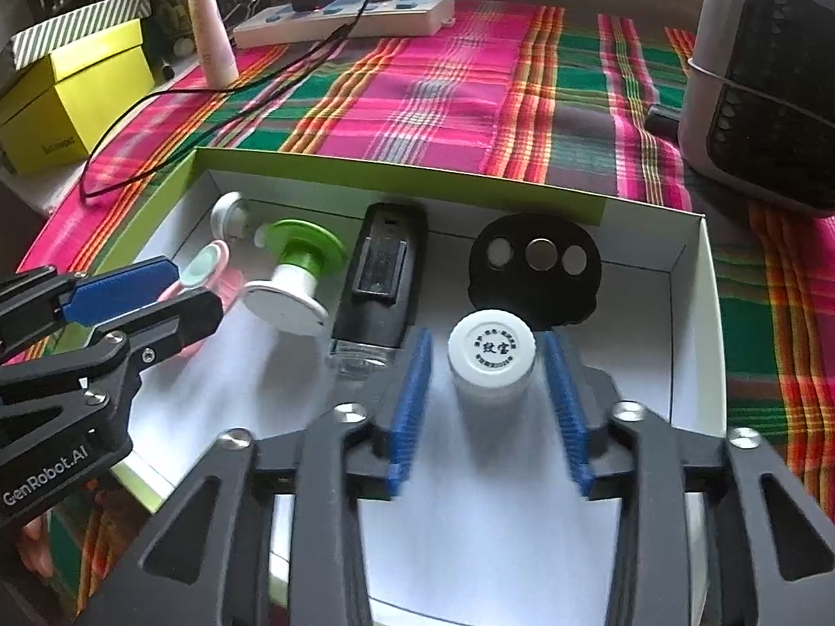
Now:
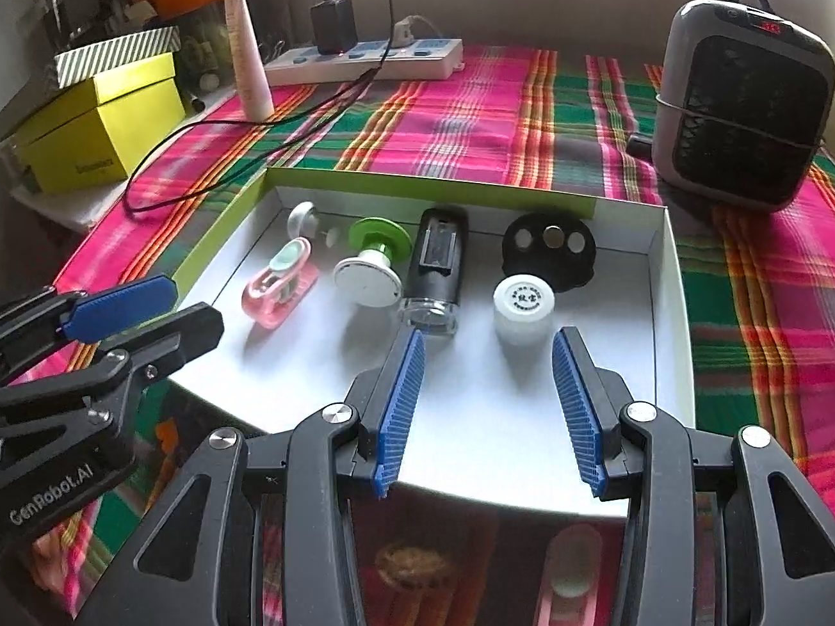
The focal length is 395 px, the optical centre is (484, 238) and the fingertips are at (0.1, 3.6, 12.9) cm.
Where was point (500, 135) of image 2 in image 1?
[487, 101]
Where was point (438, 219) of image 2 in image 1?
[384, 221]
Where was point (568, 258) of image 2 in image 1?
[563, 282]
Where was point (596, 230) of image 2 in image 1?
[603, 240]
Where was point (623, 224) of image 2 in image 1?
[640, 233]
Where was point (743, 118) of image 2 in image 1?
[797, 96]
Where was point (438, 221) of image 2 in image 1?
[385, 222]
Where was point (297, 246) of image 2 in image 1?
[212, 253]
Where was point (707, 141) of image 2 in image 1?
[752, 122]
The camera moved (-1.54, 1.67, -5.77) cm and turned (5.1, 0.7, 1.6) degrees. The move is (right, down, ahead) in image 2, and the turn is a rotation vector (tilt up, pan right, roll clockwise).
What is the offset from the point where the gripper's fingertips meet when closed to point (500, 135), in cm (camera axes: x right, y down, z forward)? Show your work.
Match in image 1: (487, 101)
Lens distortion: small
Without the rotation = (487, 101) rotated by (-5.1, -0.7, -1.6) degrees = (479, 139)
Shift in x = 479 - 500 = -21 px
Pixels from centre = 479 - 484 = -5 px
Depth = (focal length · move right - pixels from centre · move ahead) / shift = (395 · (-1.54) - (-5) · (-5.77)) / (-21) = (-608.3 - 28.85) / (-21) = -637.15 / (-21) = 30.3 cm
Right of the camera ≈ 1.2 cm
Down from the camera ≈ -8.1 cm
Offset = (right, down, depth) - fingertips = (1.2, -8.1, 30.3) - (0.1, 3.6, 12.9) = (1.1, -11.7, 17.4) cm
Is that point where the fingertips would close? no
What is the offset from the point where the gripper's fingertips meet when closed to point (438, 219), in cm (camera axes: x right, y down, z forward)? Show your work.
Match in image 1: (384, 221)
Lens distortion: small
Without the rotation = (384, 221) rotated by (-5.1, -0.7, -1.6) degrees = (379, 259)
Shift in x = 379 - 438 = -59 px
Pixels from centre = 379 - 484 = -105 px
Depth = (focal length · move right - pixels from centre · move ahead) / shift = (395 · (-1.54) - (-105) · (-5.77)) / (-59) = (-608.3 - 605.85) / (-59) = -1214.15 / (-59) = 20.6 cm
Right of the camera = (x - centre x) · depth / focal length = (438 - 484) · 20.6 / 395 = -2.4 cm
Down from the camera = (y - centre y) · depth / focal length = (219 - 238) · 20.6 / 395 = -1.0 cm
Offset = (right, down, depth) - fingertips = (-2.4, -1.0, 20.6) - (0.1, 3.6, 12.9) = (-2.5, -4.6, 7.7) cm
Is that point where the fingertips would close? no
